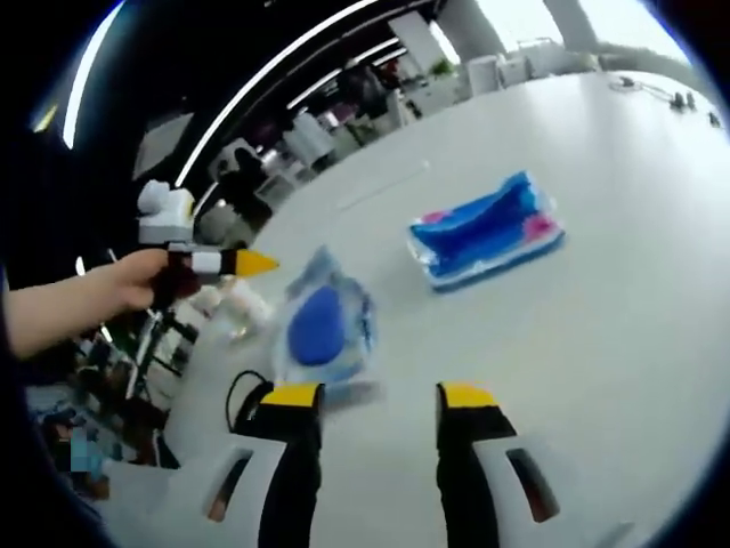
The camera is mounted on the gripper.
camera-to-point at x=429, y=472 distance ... 111mm
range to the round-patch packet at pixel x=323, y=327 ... 251mm
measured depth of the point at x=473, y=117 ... 517mm
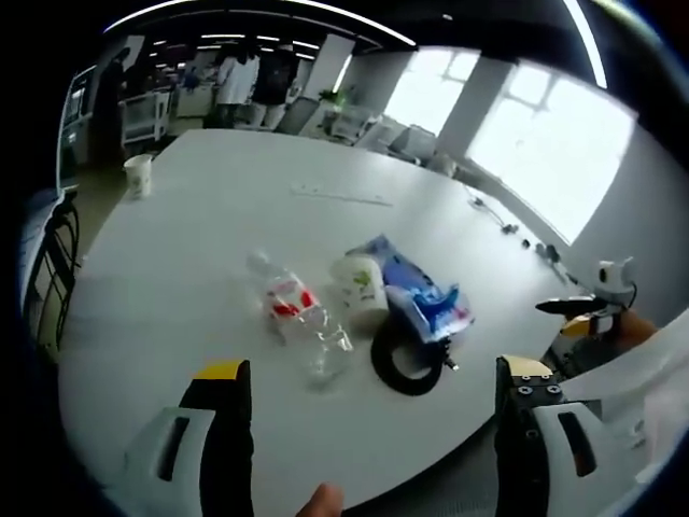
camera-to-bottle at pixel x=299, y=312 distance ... 223mm
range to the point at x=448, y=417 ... 239mm
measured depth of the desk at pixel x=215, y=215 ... 352mm
